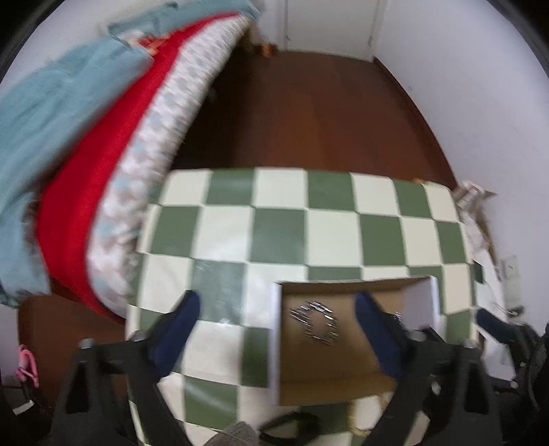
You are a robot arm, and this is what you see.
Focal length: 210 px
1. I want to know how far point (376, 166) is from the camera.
872 mm.
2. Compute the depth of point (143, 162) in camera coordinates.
331 mm.
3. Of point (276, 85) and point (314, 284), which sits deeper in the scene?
Point (276, 85).
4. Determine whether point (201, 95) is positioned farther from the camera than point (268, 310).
Yes.
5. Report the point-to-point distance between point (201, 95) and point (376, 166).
792 mm.
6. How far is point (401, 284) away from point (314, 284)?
122 mm.
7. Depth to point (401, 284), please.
218 mm.
